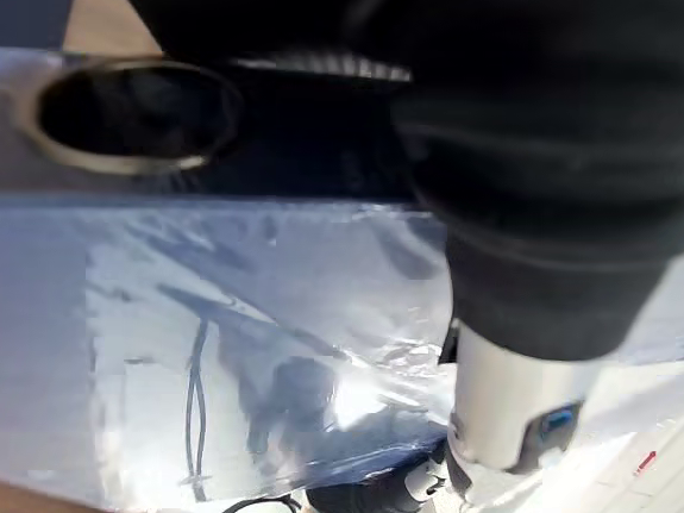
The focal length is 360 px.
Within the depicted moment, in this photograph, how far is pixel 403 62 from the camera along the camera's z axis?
0.232 ft

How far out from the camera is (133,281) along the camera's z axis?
9.1 centimetres

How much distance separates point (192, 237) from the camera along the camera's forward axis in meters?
0.069

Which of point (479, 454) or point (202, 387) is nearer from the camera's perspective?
point (479, 454)

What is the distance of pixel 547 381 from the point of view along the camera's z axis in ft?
0.198

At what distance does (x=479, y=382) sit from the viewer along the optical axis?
68 mm

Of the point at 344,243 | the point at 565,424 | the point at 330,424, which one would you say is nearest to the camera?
the point at 565,424

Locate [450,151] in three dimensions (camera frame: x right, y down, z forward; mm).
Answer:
(22, -21, 72)

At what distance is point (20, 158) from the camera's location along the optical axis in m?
0.079

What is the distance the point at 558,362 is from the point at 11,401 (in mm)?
136

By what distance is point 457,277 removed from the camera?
0.281ft

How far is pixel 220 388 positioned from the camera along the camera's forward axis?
0.123 metres

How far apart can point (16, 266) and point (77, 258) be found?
0.037 ft

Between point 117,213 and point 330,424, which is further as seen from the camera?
point 330,424

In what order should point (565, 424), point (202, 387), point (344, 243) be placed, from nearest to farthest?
point (565, 424) < point (344, 243) < point (202, 387)

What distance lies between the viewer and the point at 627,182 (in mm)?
40

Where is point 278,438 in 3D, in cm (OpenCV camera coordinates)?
(-2.9, 8.3, 16.4)

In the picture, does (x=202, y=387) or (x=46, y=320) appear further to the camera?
(x=202, y=387)

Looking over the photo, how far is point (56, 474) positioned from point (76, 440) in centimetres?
3.1

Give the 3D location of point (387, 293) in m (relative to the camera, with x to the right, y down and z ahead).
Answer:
(0.009, 0.007, 0.069)

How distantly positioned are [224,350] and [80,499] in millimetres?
147

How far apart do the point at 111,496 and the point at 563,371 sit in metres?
0.212

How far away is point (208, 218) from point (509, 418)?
0.065 meters
